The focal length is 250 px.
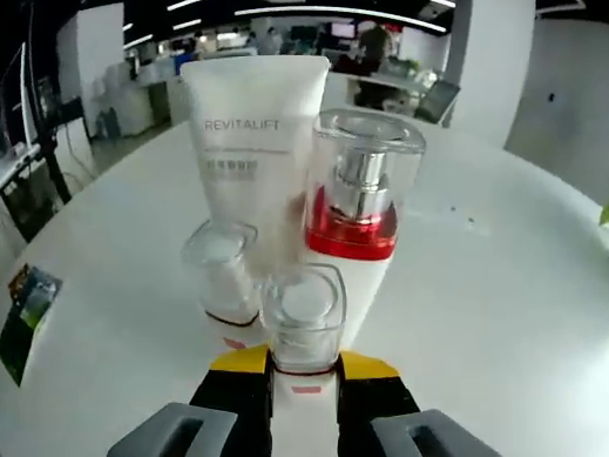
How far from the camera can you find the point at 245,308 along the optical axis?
105 millimetres

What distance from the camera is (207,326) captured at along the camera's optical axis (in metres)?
0.188

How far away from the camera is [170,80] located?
1.995 m

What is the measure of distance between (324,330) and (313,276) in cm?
1.9

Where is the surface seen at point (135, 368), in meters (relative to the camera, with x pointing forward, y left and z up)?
(0.146, 0.141, -0.114)

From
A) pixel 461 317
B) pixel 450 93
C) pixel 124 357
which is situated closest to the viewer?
pixel 124 357

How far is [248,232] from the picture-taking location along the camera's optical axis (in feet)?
0.339

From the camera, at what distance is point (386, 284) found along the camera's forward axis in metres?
0.230

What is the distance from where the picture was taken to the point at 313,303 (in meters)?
0.078

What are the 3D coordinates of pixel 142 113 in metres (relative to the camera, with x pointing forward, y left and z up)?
(2.527, 2.140, 1.543)

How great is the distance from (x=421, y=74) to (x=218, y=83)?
419.3 centimetres

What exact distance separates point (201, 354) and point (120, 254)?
0.171 m

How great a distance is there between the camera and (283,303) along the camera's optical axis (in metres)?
0.079

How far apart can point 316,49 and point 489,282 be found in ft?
16.254

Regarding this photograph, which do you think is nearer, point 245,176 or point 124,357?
point 245,176

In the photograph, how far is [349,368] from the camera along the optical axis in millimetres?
85

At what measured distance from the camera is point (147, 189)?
0.345m

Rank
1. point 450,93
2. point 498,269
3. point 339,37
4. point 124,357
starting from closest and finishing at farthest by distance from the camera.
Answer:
point 124,357, point 498,269, point 450,93, point 339,37

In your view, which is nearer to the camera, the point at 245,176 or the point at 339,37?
the point at 245,176

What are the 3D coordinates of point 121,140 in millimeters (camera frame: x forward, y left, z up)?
(2541, 2471, 1213)

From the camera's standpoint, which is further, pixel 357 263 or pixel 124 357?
pixel 124 357

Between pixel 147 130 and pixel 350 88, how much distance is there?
2.672 meters

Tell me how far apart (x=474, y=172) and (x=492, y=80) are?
223.9cm
